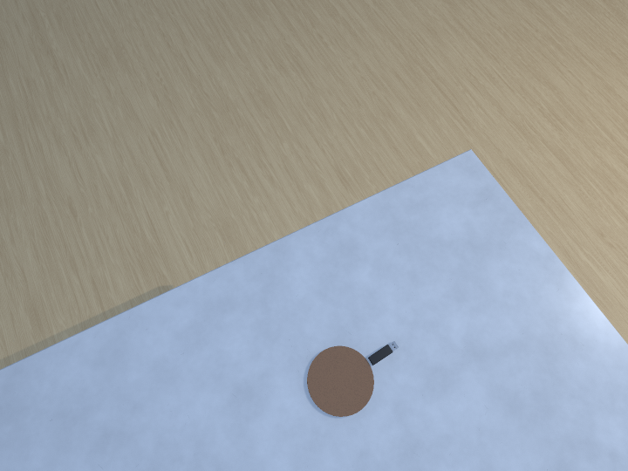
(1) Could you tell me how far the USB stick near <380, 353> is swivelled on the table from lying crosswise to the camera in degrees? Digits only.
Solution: 32
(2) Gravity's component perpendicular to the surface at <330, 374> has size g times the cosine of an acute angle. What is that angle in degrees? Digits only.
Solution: 0
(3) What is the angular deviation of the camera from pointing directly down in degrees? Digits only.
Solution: 24
